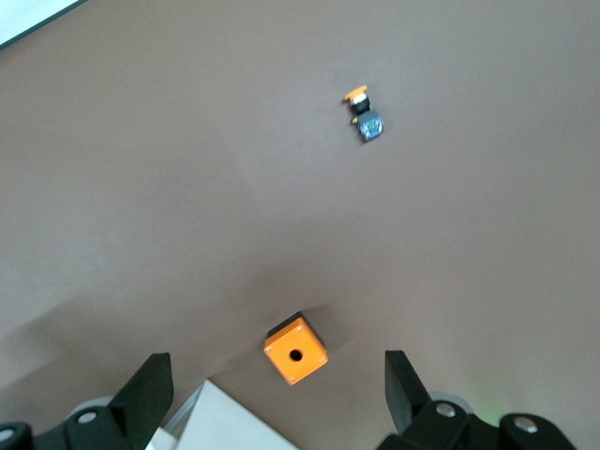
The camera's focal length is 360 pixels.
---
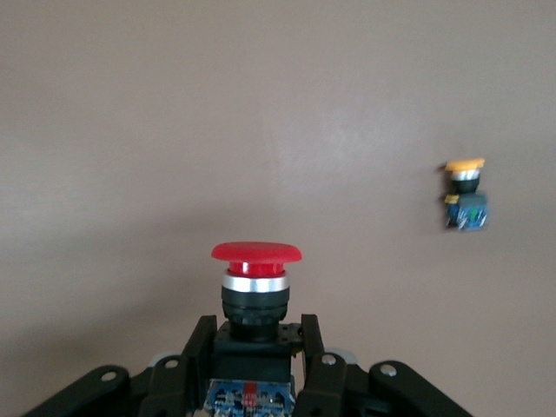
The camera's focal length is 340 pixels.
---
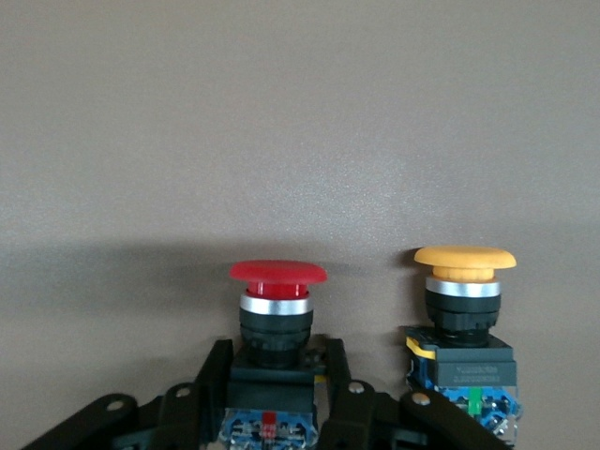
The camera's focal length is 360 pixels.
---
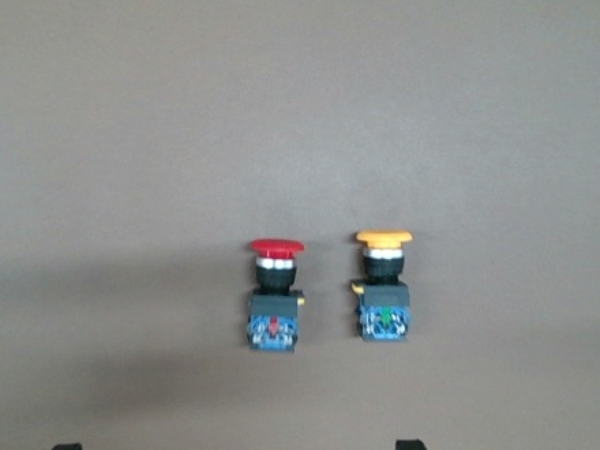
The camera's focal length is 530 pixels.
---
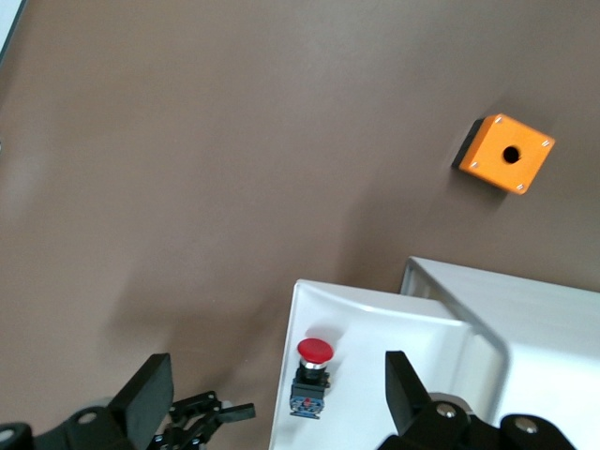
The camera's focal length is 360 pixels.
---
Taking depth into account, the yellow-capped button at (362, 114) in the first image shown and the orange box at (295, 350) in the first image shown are 388 mm apart.
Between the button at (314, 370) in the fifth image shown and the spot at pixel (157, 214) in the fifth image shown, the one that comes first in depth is the button at (314, 370) in the fifth image shown.
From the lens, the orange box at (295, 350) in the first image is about 589 mm away.
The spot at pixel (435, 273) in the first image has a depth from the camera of 625 mm.
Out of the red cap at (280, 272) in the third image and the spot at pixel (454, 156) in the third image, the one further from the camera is the spot at pixel (454, 156) in the third image.
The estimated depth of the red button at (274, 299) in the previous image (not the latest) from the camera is 362 mm.
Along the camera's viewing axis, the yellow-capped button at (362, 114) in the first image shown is 554 mm out.
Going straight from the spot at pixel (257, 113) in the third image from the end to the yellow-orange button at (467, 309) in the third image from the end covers 121 mm.
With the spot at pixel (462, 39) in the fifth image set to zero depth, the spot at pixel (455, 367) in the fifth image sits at -130 mm.
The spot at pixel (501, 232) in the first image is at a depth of 614 mm.
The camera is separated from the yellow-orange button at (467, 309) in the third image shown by 140 mm.
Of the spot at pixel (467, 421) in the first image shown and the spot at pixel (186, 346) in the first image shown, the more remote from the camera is the spot at pixel (186, 346) in the first image shown.
